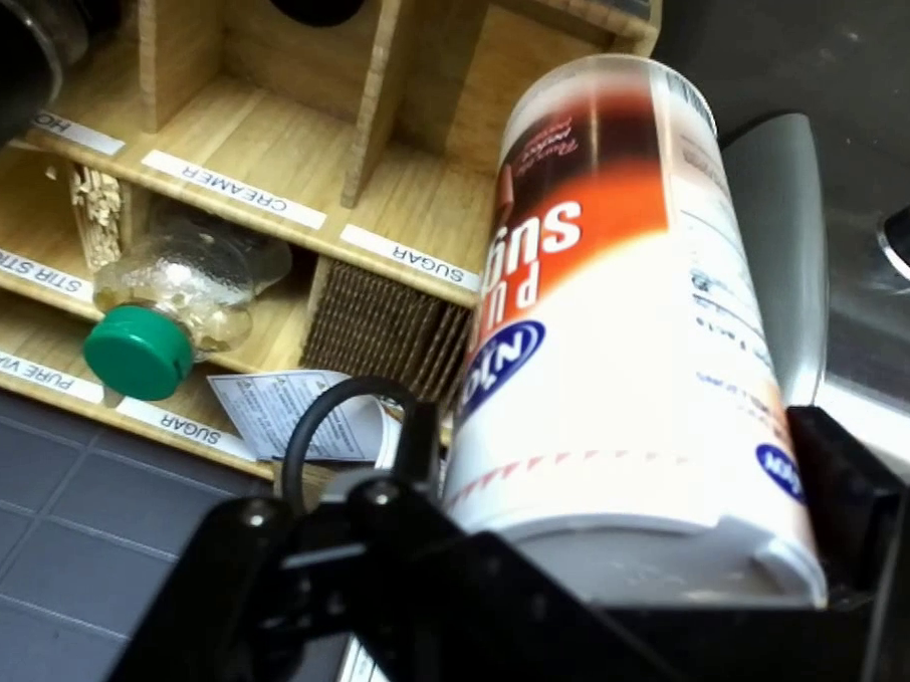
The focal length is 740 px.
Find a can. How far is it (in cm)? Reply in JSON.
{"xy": [624, 468], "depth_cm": 12.7}
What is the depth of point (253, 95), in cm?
39.0
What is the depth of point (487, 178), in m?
0.411
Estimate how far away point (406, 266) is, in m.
0.341
